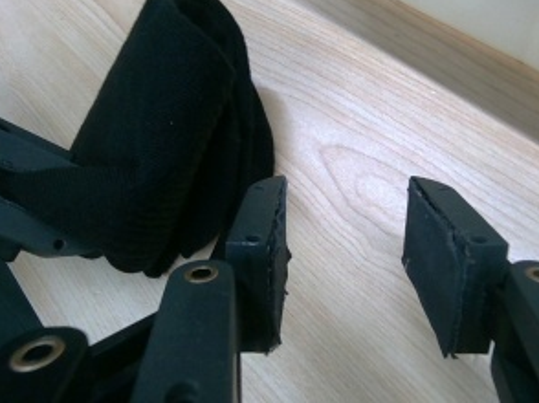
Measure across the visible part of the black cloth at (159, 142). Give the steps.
Actual span ≈ 8.3 cm
Endpoints: (80, 238), (243, 42)
Span in the image = √((243 − 80)² + (238 − 42)²) = 255 px
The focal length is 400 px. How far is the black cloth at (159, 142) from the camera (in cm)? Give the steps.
Distance from the camera = focal length × actual span / span in the image = 400 × 8.3 / 255 = 13.0 cm
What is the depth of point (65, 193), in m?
0.11
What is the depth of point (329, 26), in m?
0.18
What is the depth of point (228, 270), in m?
0.07
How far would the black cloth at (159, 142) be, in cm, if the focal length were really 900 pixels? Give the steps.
Distance from the camera = focal length × actual span / span in the image = 900 × 8.3 / 255 = 29.3 cm
